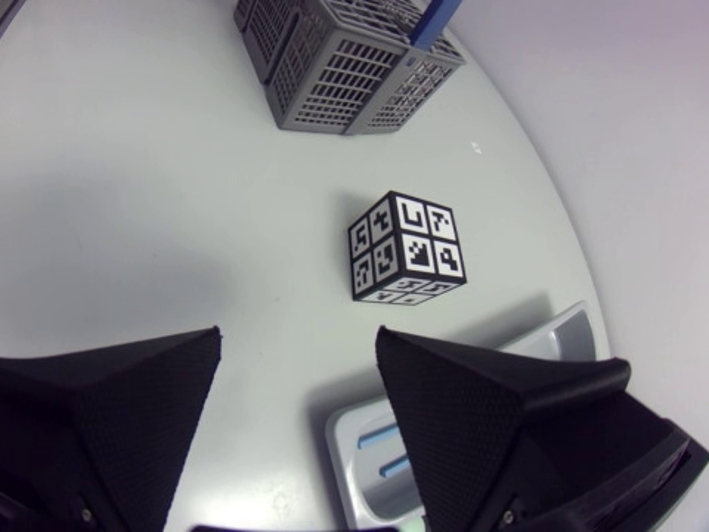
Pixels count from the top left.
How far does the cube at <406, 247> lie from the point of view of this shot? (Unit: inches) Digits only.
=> 8.3
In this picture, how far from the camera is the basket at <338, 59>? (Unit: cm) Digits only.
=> 21.3
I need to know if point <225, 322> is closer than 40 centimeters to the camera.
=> yes
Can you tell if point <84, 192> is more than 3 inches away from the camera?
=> yes
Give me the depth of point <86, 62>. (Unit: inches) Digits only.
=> 7.5
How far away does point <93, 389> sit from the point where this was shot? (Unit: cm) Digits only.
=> 4.3
